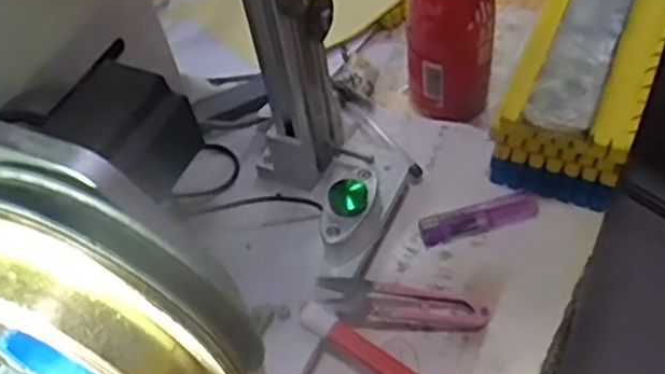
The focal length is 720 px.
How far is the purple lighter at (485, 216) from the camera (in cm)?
47.2
